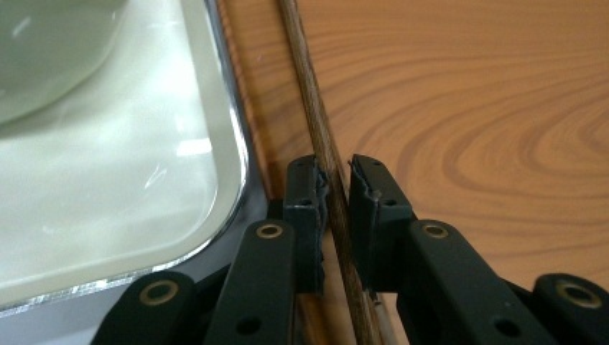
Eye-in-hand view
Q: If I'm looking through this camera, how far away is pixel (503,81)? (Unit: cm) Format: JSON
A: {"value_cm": 16.2}
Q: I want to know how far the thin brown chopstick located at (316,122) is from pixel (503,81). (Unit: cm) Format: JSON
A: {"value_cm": 11.1}
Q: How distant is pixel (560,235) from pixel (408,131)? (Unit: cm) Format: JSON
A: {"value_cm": 8.4}
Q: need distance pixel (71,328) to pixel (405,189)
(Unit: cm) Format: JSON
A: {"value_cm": 12.0}
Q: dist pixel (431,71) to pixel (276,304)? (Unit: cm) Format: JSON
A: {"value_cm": 13.9}
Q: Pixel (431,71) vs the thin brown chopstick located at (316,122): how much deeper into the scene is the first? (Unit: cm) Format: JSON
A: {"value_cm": 2.8}
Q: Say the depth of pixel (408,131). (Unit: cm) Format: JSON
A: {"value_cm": 13.6}
